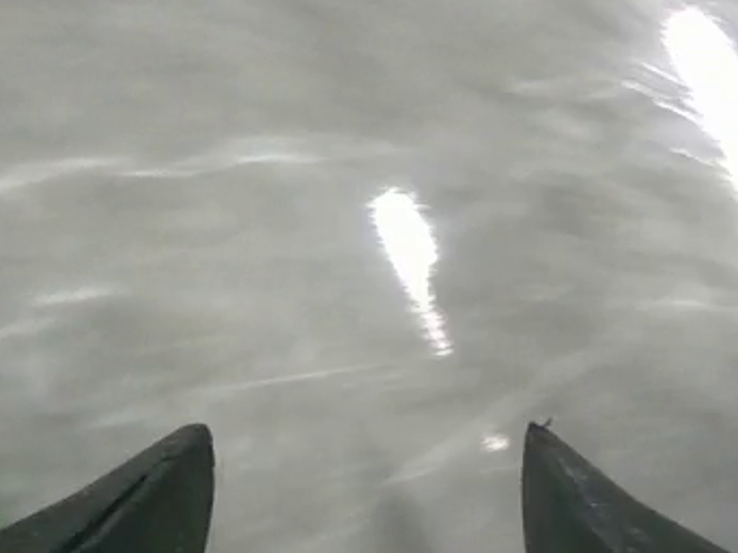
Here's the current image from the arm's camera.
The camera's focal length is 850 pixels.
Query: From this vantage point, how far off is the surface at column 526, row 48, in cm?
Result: Depth: 22.4cm.
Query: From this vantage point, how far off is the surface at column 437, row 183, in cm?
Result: Depth: 23.2cm.
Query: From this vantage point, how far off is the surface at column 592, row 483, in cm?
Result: Depth: 11.0cm.
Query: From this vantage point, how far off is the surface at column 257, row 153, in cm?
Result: Depth: 25.6cm.
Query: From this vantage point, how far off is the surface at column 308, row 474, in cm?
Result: Depth: 24.3cm.
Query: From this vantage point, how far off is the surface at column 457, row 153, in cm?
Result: Depth: 23.0cm.
